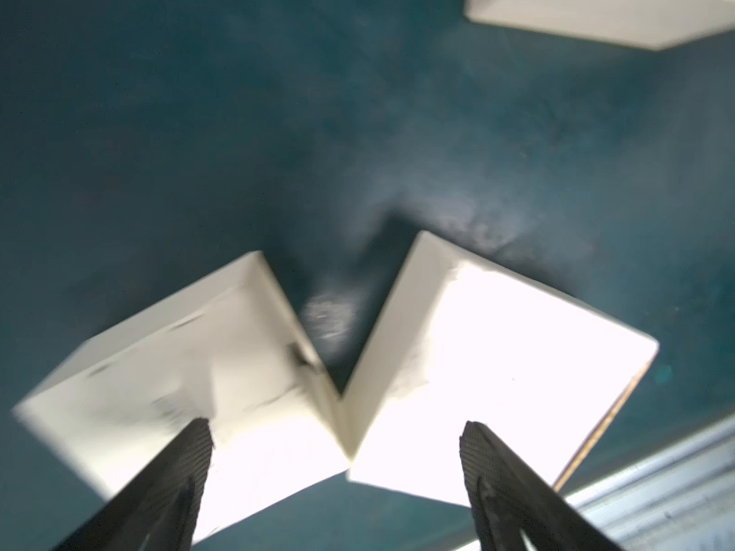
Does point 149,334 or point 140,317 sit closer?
point 149,334

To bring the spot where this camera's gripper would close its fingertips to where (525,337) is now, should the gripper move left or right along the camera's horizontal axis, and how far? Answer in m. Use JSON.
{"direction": "right", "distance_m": 0.062}

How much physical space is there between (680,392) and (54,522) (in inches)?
13.01

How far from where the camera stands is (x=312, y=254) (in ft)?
0.397

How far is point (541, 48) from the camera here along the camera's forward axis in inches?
4.52

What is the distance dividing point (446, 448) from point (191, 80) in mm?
151

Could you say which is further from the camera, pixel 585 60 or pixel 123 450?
pixel 585 60

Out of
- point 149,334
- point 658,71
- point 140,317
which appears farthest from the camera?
point 658,71

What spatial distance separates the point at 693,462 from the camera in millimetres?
211

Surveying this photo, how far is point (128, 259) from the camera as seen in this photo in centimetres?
10.7

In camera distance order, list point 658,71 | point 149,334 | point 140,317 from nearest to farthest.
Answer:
point 149,334 < point 140,317 < point 658,71

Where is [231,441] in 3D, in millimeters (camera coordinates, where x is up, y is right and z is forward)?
(-51, -45, 98)

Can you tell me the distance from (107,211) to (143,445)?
75mm

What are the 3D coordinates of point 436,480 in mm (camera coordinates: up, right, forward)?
(-75, 26, 125)

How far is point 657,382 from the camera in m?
0.182

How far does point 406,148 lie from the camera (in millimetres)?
116

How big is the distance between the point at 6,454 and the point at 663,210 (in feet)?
1.001

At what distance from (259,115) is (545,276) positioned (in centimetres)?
13.5

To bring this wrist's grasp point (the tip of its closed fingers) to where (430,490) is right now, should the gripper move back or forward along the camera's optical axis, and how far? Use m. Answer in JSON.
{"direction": "forward", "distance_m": 0.031}

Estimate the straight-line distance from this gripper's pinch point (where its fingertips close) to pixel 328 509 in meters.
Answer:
0.100

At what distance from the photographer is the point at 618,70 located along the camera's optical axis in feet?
0.405

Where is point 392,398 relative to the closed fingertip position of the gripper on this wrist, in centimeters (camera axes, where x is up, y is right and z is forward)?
(0.9, 1.7, 1.3)

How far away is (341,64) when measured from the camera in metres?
0.102

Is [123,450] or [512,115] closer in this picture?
[123,450]

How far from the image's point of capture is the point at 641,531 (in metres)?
0.227

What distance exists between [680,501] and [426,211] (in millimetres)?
260

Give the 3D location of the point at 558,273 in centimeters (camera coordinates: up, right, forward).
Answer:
(0.1, 8.5, 14.7)
